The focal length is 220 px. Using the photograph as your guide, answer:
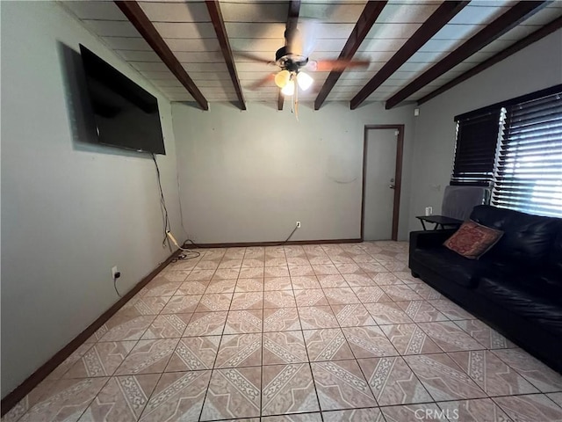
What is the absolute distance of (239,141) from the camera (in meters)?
3.59

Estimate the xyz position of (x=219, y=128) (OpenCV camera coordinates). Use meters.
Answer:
(-0.99, -1.34, 3.55)

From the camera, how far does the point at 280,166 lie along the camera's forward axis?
3701 millimetres

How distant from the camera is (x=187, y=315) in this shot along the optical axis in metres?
1.98

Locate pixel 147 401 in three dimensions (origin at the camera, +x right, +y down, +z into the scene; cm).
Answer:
(-74, 106, 121)

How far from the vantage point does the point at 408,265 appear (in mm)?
2744

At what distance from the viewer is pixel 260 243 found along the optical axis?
3.90m

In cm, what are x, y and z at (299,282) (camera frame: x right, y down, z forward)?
(21, 84, 255)

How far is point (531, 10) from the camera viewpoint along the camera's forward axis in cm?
155

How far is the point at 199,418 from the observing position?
1.12 m

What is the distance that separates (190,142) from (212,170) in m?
0.55

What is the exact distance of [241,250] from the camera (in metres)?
3.72

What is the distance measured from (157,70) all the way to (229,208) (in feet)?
6.82

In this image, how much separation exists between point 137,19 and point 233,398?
2.59 metres

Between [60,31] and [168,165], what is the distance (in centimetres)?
181

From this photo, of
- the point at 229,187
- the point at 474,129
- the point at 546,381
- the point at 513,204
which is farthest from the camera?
the point at 229,187

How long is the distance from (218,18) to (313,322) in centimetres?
245

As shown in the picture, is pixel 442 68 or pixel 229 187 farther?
pixel 229 187

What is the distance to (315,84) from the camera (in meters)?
2.90

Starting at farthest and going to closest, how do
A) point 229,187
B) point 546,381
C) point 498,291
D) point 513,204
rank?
1. point 229,187
2. point 513,204
3. point 498,291
4. point 546,381

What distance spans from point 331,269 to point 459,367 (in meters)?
1.59

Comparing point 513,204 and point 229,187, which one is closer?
point 513,204

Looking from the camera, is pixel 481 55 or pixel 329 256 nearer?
pixel 481 55
